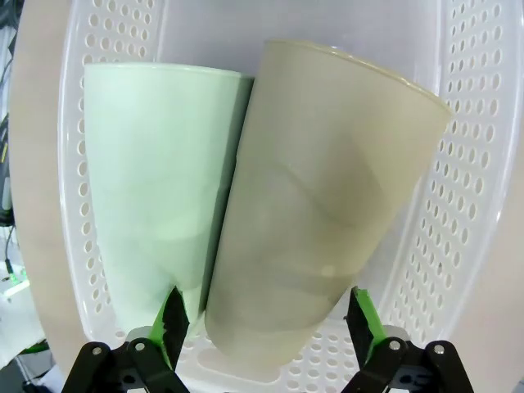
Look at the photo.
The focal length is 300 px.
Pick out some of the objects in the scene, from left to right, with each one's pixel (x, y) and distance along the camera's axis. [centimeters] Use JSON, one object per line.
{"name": "light green plastic cup", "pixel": [162, 140], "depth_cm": 10.1}
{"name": "beige plastic cup", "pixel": [333, 142], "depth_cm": 9.2}
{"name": "white plastic basket", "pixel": [420, 277], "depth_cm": 15.7}

